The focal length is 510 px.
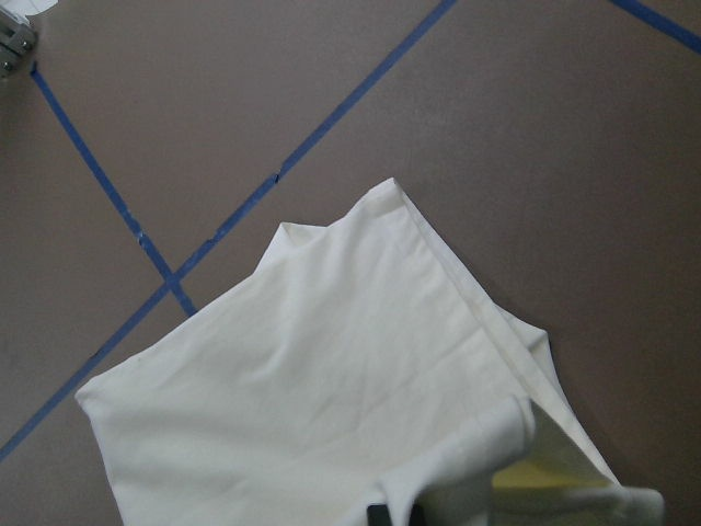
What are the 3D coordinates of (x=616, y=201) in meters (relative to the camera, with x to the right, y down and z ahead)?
(0.169, -0.039, 0.324)

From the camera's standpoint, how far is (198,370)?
0.390m

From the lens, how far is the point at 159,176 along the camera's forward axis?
0.468m

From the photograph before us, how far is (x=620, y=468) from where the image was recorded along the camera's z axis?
286 millimetres

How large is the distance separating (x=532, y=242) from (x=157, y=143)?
13.87 inches

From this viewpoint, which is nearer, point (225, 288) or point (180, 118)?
point (225, 288)

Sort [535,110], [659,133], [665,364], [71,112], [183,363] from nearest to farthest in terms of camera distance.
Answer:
[665,364], [659,133], [535,110], [183,363], [71,112]

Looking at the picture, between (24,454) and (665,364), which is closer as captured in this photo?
(665,364)

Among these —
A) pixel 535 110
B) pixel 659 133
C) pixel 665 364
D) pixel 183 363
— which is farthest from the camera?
pixel 183 363

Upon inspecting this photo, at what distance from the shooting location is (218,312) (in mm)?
394

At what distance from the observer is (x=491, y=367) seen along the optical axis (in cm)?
32.0

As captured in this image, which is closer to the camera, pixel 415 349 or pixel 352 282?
pixel 415 349

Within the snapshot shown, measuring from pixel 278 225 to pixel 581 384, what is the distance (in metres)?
0.244

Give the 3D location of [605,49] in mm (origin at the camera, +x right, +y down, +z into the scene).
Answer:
(176, -147, 352)

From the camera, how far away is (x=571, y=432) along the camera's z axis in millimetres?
297

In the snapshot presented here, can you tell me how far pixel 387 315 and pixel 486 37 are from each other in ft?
0.740

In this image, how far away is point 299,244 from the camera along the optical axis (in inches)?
15.46

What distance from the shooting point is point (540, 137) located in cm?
35.3

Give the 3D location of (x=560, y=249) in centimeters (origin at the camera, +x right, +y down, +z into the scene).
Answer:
(13.5, -0.8, 32.9)

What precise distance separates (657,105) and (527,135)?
8.2 centimetres

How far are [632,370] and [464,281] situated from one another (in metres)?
0.112

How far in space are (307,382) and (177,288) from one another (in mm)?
147

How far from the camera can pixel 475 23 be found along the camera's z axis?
39.4cm
